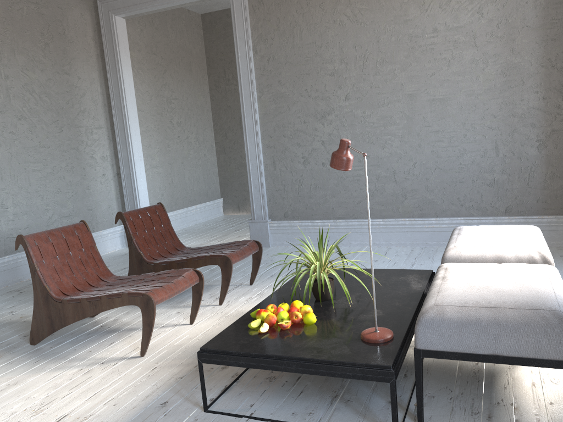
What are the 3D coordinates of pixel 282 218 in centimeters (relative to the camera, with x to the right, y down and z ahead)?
(-22, 9, 534)

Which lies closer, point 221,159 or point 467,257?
point 467,257

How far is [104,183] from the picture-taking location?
586 cm

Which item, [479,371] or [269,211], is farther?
[269,211]

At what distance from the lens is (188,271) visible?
3094 millimetres

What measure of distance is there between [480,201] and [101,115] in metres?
4.40

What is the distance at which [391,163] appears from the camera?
4.80 metres

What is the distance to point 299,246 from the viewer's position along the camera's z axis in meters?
5.28

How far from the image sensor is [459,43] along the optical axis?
441 cm

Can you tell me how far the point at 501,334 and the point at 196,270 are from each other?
1968 mm

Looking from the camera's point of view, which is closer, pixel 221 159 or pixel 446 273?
pixel 446 273

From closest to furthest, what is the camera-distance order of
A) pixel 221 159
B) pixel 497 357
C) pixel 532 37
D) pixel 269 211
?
pixel 497 357 → pixel 532 37 → pixel 269 211 → pixel 221 159

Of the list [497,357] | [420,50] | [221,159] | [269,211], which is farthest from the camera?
[221,159]

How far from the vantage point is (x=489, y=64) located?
4.34 meters

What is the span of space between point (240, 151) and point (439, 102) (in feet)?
13.7

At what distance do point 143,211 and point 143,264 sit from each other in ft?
1.51

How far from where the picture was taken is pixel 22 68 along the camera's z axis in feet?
16.0

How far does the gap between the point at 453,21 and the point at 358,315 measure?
10.6 ft

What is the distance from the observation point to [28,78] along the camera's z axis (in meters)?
4.94

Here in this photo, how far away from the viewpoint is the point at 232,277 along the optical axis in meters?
4.29

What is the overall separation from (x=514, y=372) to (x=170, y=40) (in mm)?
6550

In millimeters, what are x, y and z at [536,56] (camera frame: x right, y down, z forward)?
(2021, -1335, 4200)

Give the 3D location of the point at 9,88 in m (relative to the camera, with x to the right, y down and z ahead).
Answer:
(-2.85, -1.19, 4.74)
